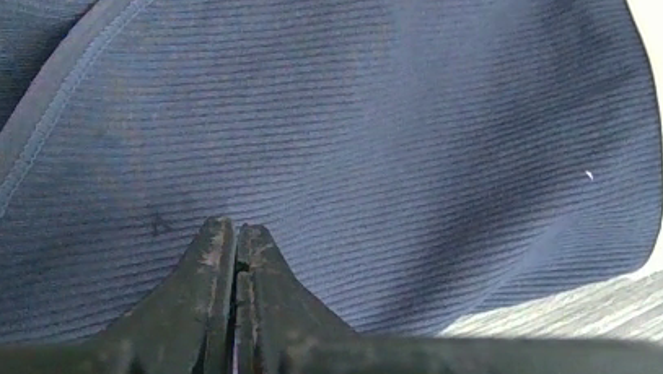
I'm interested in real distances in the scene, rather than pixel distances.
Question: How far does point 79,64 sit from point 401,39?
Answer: Roughly 0.086 m

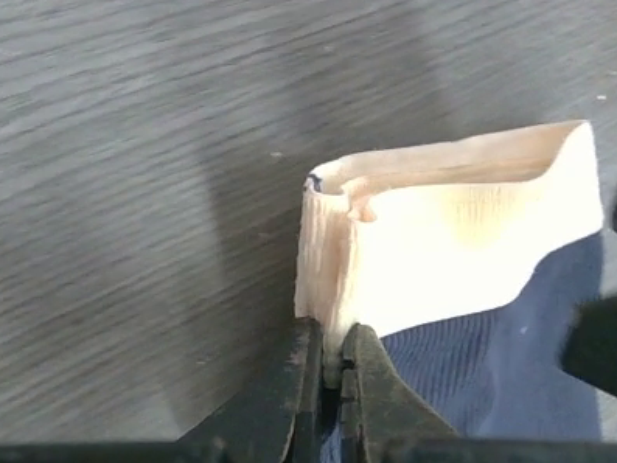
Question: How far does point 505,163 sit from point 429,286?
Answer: Roughly 0.041 m

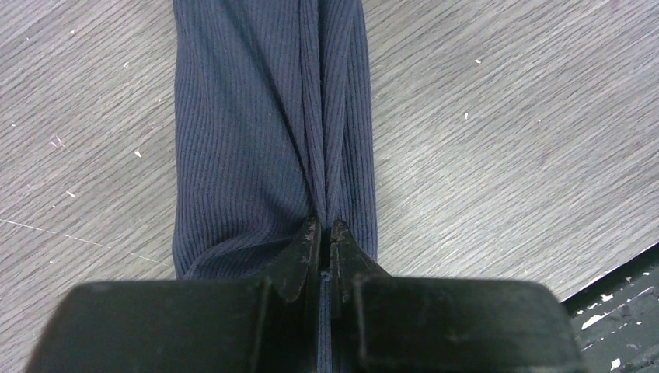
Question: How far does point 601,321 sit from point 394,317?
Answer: Roughly 0.200 m

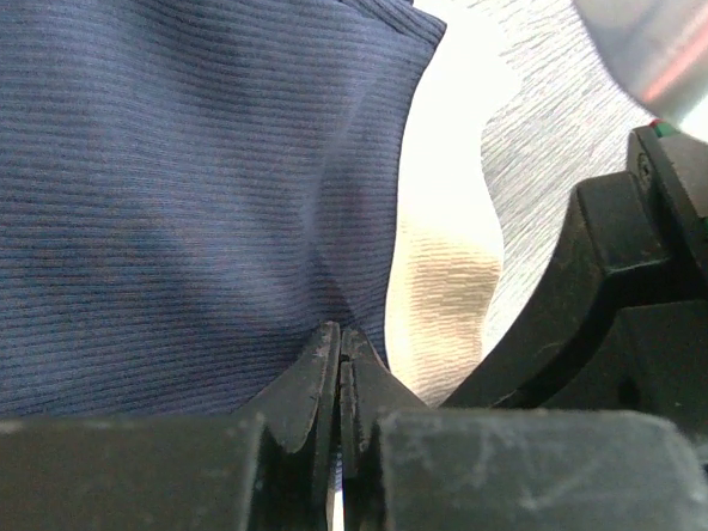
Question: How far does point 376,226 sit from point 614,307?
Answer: Roughly 0.070 m

